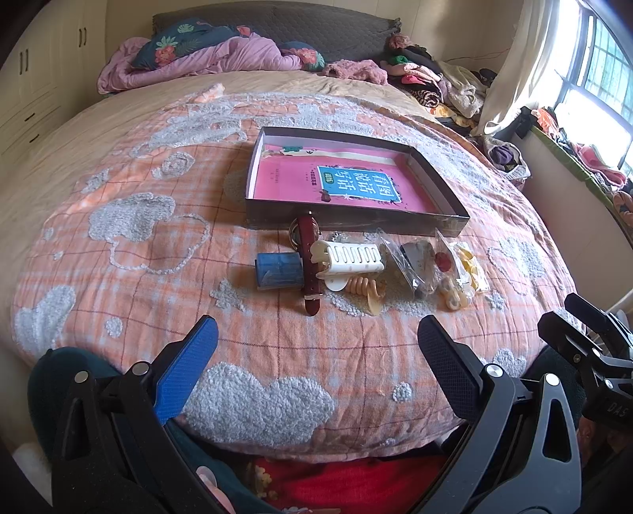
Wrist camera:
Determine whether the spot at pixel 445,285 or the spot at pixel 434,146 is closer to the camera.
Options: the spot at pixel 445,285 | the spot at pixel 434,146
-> the spot at pixel 445,285
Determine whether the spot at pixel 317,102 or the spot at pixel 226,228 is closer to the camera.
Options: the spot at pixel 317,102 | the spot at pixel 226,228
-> the spot at pixel 226,228
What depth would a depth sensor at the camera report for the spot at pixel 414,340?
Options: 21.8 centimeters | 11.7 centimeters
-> 21.8 centimeters
